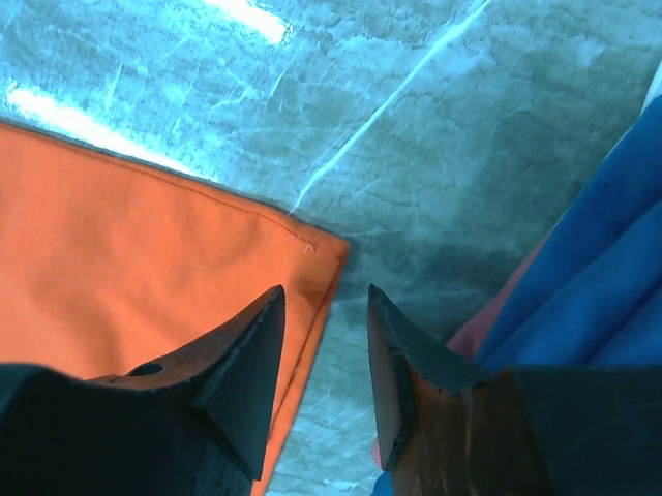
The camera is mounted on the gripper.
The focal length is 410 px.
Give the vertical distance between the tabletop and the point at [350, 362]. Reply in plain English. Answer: It's 0.000 m up.
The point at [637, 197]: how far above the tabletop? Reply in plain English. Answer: Its height is 0.051 m.
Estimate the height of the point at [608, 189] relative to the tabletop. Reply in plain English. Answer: It's 0.045 m up.
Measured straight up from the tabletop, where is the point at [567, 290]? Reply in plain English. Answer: Its height is 0.051 m.
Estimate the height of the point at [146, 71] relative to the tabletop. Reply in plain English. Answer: It's 0.000 m up.
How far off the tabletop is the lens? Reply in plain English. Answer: The camera is at 0.145 m.
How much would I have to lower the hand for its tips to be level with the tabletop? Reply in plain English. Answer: I'd estimate 0.016 m.
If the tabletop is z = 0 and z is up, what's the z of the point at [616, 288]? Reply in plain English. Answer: It's 0.058 m up.
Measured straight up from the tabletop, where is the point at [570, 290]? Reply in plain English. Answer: Its height is 0.052 m.
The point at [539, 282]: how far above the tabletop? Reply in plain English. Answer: Its height is 0.042 m.
